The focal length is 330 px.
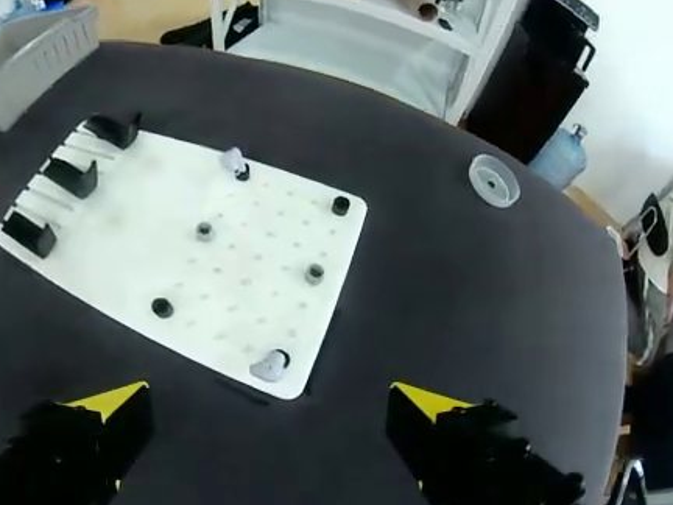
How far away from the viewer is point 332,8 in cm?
148.4

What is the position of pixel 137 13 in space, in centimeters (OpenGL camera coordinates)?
(-156.4, 214.4, -189.4)

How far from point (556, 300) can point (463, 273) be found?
0.12 m

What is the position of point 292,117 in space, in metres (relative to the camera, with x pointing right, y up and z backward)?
(-0.040, 0.134, -0.305)

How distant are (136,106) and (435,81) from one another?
1645 mm

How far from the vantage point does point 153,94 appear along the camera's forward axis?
0.29 m

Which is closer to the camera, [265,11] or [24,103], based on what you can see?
[24,103]

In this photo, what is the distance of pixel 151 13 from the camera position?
1893 millimetres

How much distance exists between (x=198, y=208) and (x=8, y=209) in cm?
20.7

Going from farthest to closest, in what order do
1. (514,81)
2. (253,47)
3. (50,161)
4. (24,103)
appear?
(253,47), (514,81), (24,103), (50,161)

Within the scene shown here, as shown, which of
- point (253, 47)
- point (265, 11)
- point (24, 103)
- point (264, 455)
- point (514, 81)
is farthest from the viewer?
point (265, 11)

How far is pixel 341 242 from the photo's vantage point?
24.0 centimetres

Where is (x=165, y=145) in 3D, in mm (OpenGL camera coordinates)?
(-145, 97, -251)

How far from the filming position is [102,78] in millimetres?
301

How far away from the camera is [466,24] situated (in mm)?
1118

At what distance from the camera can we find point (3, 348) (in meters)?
0.14

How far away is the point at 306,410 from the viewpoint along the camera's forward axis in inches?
7.33

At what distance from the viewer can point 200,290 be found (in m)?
0.20

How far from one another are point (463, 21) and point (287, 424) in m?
1.62

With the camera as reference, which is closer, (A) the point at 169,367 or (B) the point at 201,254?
(A) the point at 169,367

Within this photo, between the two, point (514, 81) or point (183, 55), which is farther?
point (514, 81)

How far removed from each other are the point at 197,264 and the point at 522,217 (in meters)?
0.32

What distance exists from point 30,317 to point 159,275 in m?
0.12
